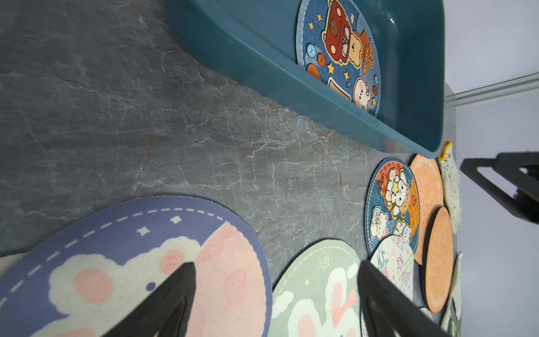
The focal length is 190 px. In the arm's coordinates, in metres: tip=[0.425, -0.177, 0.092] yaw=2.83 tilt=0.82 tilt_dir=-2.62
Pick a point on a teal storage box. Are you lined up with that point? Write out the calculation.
Teal storage box: pixel (238, 35)
Where the gripper would land if lowered vertically: (220, 241)
Offset right in the picture ~ -0.020 m (as if seen from straight overhead; perspective puts the point's pixel right of the landing spot)
Offset up in the picture ~ 0.111 m
Picture right, in the arm's axes = (cos(yaw), sin(yaw)) = (cos(2.83), sin(2.83)) = (-0.952, 0.307)
Picture up, in the arm's axes = (-sin(yaw), cos(yaw)) = (-0.307, -0.952)
Move = offset right * picture right + offset up * picture up = -0.020 * (-0.952, 0.307) + 0.111 * (-0.307, -0.952) = (-0.015, -0.112) m
Goal = tip + move = (0.425, -0.177) + (-0.015, -0.112) = (0.410, -0.289) m
Length of the move = sqrt((-0.015)**2 + (-0.112)**2) = 0.113 m
Lined up (within 0.02 m)? 0.113 >= 0.02, so no
